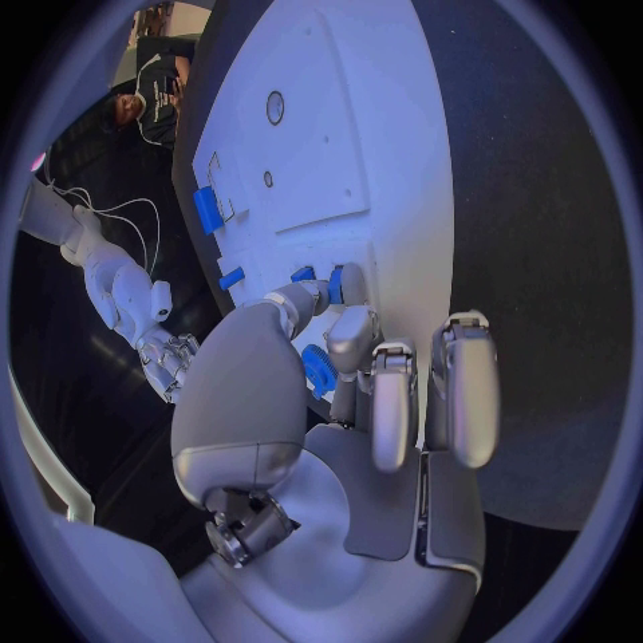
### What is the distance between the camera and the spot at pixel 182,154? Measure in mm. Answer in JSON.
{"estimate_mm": 259}

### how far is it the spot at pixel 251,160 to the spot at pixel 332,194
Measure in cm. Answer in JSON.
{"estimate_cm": 9.9}

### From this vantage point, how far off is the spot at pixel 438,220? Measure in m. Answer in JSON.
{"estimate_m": 0.084}

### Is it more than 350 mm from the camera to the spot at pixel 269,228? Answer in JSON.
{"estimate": false}

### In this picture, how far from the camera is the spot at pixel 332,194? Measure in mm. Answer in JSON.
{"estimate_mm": 112}

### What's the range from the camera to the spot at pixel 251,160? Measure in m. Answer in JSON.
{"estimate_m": 0.141}

